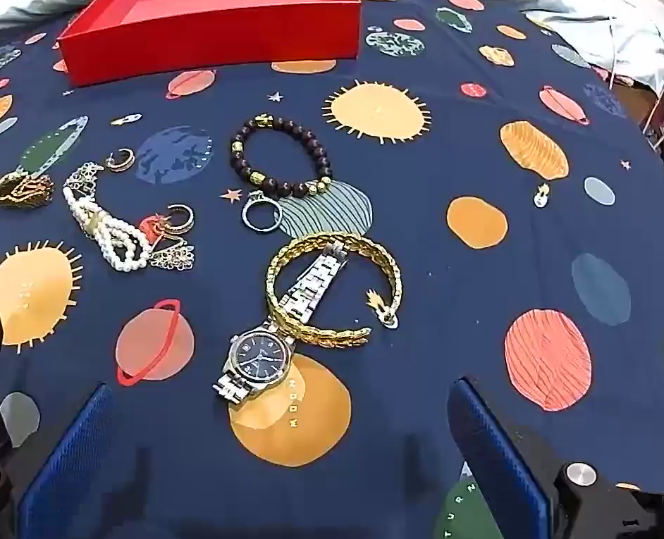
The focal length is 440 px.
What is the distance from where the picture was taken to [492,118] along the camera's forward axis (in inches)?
10.98

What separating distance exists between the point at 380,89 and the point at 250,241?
159 mm

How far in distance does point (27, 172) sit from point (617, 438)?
365mm

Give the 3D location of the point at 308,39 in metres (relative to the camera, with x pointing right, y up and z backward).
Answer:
(-0.014, 0.173, -0.297)

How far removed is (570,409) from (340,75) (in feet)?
0.857

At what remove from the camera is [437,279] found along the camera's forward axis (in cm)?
19.7

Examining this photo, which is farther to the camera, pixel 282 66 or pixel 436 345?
pixel 282 66

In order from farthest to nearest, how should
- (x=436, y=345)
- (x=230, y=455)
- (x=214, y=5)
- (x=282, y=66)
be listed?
1. (x=214, y=5)
2. (x=282, y=66)
3. (x=436, y=345)
4. (x=230, y=455)

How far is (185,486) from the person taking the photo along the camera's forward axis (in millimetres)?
138

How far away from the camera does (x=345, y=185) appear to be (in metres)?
0.231

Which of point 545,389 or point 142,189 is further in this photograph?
point 142,189

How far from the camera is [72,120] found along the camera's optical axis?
0.268 meters

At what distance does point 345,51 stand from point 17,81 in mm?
319

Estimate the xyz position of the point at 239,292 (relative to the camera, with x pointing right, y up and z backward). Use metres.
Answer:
(-0.041, -0.010, -0.190)

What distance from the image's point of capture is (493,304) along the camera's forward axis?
19.0cm

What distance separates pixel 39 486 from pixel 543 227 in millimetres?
242

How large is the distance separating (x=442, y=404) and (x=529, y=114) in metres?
0.233

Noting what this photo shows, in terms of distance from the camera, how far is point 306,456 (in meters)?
0.148

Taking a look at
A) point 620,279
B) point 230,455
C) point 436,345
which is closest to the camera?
point 230,455

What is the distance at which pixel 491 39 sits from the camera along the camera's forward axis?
0.370 metres

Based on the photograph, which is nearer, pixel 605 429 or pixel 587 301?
pixel 605 429

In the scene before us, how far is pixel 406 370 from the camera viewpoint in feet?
0.559

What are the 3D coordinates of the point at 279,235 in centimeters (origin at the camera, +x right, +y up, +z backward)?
(-2.5, 1.6, -21.0)
